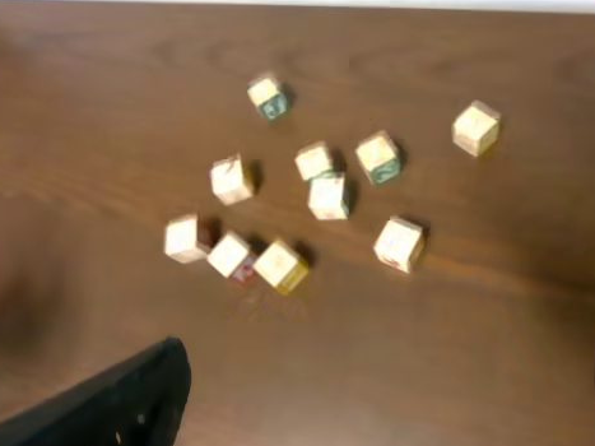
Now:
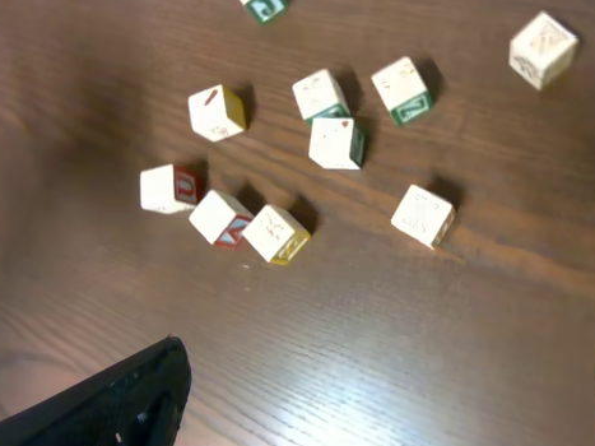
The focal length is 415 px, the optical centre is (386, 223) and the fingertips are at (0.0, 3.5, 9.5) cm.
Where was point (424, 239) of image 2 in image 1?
[400, 258]
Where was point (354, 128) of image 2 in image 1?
[344, 185]
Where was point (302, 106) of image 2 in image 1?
[303, 171]
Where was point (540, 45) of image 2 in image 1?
[474, 123]
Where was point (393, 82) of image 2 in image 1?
[371, 151]
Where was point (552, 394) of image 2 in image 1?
[514, 373]
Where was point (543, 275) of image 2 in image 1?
[497, 284]
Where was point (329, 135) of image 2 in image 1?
[324, 191]
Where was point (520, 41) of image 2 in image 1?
[459, 123]
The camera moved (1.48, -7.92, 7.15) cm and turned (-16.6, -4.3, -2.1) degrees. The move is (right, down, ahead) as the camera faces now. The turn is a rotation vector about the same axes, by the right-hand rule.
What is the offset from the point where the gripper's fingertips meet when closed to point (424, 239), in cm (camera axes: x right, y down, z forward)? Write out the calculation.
Same point in image 1: (400, 258)
Lens distortion: small
Without the rotation = (400, 258) rotated by (16.6, 4.3, 2.1) degrees = (433, 137)
Disparity in y = 137 - 239 = -102 px
Pixels from centre = 137 - 223 = -86 px
Depth = (focal length × move down - pixels from centre × move ahead) / disparity = (415 × (-7.92) - (-86) × 7.15) / (-102) = (-3286.8 - (-614.9)) / (-102) = -2671.9 / (-102) = 26.2 cm
Right of the camera = (x - centre x) × depth / focal length = (424 - 386) × 26.2 / 415 = 2.4 cm
Down from the camera = (y - centre y) × depth / focal length = (239 - 223) × 26.2 / 415 = 1.0 cm
Offset = (right, down, depth) - fingertips = (2.4, 1.0, 26.2) - (0.0, 3.5, 9.5) = (2.4, -2.5, 16.7) cm
Would closing now pinch that exact spot? no
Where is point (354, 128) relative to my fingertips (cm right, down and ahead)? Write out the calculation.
Same point in image 1: (344, 185)
Lens distortion: small
Without the rotation = (344, 185) rotated by (16.6, 4.3, 2.1) degrees = (377, 56)
Disparity in y = 56 - 128 = -72 px
Pixels from centre = 56 - 223 = -167 px
Depth = (focal length × move down - pixels from centre × move ahead) / disparity = (415 × (-7.92) - (-167) × 7.15) / (-72) = (-3286.8 - (-1194.05)) / (-72) = -2092.75 / (-72) = 29.1 cm
Right of the camera = (x - centre x) × depth / focal length = (354 - 386) × 29.1 / 415 = -2.2 cm
Down from the camera = (y - centre y) × depth / focal length = (128 - 223) × 29.1 / 415 = -6.7 cm
Offset = (right, down, depth) - fingertips = (-2.2, -6.7, 29.1) - (0.0, 3.5, 9.5) = (-2.2, -10.2, 19.6) cm
Would closing now pinch that exact spot? no
